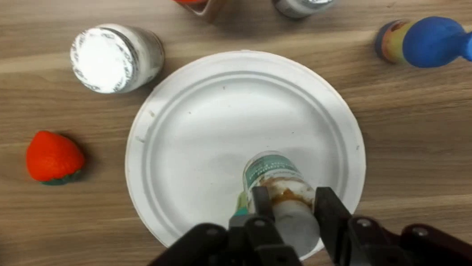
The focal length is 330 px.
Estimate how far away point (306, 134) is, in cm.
30.5
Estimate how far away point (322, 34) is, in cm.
27.7
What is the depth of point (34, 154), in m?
0.281
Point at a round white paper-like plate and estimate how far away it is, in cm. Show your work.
Position in the image: (223, 114)
Edges: (124, 162), (356, 119)
Size in pixels = sqrt((356 - 124)**2 + (162 - 119)**2) = 236 px
Real size ~ 20.8 cm
Depth = focal length * real size / size in pixels = 330 * 20.8 / 236 = 29.1 cm
